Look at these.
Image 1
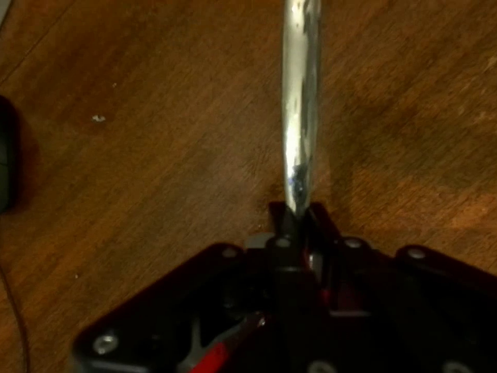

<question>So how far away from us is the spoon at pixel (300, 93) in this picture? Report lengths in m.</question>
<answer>approx. 0.140 m</answer>
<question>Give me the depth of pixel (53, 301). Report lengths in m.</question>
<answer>approx. 0.312 m</answer>
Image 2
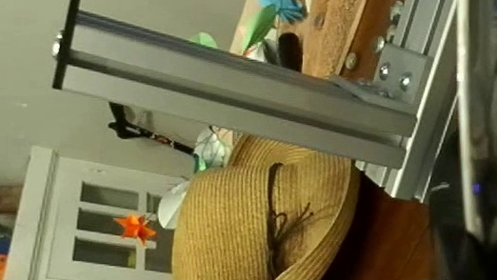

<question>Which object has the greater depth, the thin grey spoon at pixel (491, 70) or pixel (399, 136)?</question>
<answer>pixel (399, 136)</answer>
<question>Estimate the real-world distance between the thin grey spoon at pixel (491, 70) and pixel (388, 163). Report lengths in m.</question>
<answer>approx. 0.336 m</answer>
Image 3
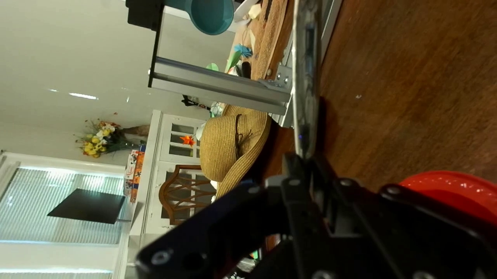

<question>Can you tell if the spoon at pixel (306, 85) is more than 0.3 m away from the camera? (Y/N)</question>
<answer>N</answer>
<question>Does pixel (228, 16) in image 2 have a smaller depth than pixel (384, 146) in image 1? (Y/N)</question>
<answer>N</answer>
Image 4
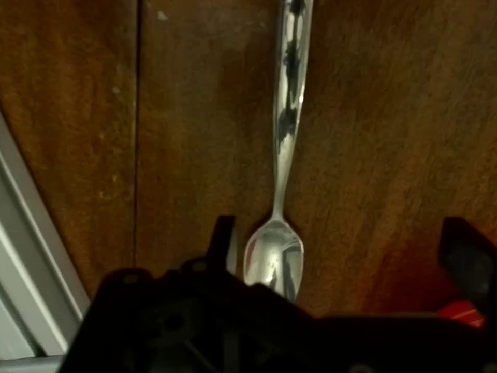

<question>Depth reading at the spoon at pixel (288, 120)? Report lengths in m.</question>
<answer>approx. 0.201 m</answer>
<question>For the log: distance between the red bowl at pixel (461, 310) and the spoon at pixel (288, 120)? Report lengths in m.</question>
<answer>approx. 0.174 m</answer>
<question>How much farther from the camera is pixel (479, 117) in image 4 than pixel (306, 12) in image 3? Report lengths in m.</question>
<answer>0.079 m</answer>
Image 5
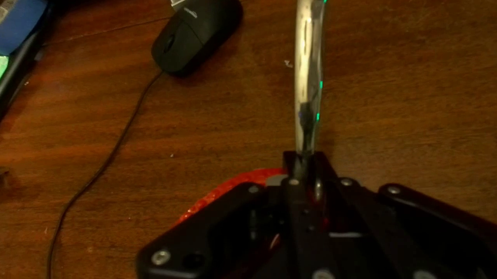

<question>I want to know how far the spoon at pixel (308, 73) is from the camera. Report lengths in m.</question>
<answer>approx. 0.139 m</answer>
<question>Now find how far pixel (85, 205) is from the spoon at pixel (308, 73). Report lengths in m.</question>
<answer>approx. 0.242 m</answer>
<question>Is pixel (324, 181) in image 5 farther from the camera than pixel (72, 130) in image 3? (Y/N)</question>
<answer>N</answer>
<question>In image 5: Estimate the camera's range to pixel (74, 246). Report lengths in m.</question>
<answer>approx. 0.255 m</answer>
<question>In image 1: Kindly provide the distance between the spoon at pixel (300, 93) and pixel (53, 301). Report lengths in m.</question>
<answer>approx. 0.285 m</answer>
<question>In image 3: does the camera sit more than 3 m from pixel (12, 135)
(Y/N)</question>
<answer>N</answer>
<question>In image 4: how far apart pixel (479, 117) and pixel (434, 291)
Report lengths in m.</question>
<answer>approx. 0.125 m</answer>
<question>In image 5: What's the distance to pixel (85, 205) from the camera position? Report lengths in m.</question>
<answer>approx. 0.267 m</answer>
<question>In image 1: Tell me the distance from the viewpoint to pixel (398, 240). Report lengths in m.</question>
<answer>approx. 0.294 m</answer>
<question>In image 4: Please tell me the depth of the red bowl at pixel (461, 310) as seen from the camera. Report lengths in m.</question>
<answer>approx. 0.247 m</answer>
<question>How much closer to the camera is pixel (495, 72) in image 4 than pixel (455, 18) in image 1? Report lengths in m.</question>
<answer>0.104 m</answer>
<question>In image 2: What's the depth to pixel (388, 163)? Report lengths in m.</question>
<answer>approx. 0.471 m</answer>
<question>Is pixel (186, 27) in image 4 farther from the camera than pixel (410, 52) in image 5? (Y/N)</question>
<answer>N</answer>
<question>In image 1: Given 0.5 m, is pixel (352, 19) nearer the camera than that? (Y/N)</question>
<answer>Y</answer>
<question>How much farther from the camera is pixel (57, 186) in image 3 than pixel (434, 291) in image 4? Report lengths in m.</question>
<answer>1.814 m</answer>
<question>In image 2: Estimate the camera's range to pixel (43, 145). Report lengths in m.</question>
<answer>approx. 2.322 m</answer>
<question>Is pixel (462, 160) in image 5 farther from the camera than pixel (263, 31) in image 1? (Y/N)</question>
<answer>N</answer>
